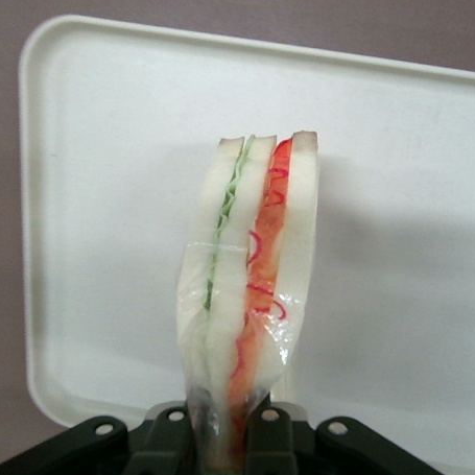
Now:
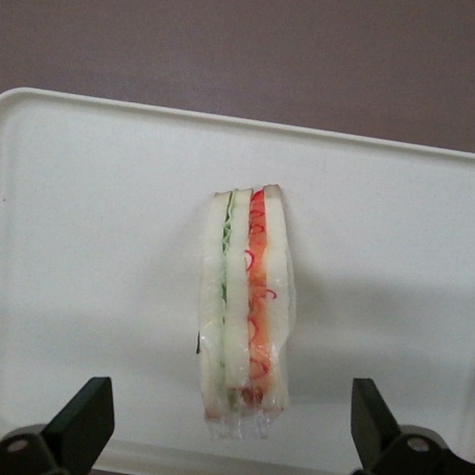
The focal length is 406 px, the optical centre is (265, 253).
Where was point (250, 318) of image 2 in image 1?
moved
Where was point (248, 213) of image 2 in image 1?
moved
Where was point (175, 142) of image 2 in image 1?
[252, 84]
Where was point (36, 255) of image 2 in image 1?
[91, 218]
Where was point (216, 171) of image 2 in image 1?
[301, 120]
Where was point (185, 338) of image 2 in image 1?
hidden
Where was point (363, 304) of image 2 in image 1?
[469, 281]
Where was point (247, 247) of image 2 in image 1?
moved
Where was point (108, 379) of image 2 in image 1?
on the gripper
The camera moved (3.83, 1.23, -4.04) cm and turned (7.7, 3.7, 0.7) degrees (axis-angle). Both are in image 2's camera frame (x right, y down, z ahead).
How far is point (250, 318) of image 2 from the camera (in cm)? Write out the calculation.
Match in image 1: it moved, so can't triangulate
Depth by eye: about 21.3 cm
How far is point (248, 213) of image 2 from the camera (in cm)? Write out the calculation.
Match in image 1: it moved, so can't triangulate
Depth by eye: about 24.8 cm
